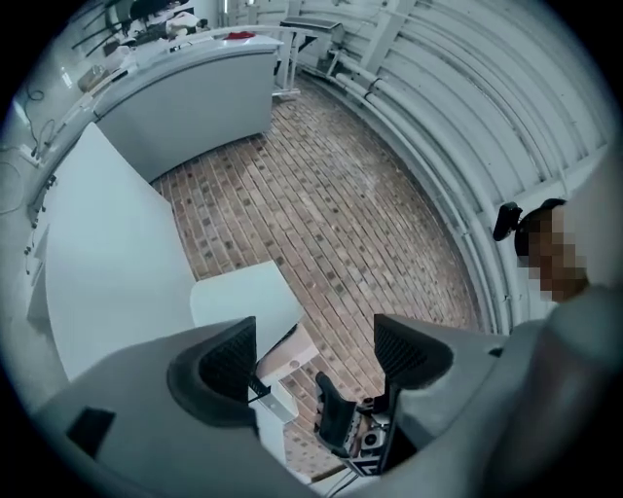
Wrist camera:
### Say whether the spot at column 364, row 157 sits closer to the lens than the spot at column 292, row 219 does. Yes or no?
no

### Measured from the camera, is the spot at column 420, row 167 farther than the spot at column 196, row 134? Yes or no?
yes

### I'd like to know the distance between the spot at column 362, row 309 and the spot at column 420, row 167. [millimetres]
1352 mm

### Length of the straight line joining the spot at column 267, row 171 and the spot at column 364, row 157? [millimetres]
751 mm

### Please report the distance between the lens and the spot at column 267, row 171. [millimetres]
797 mm

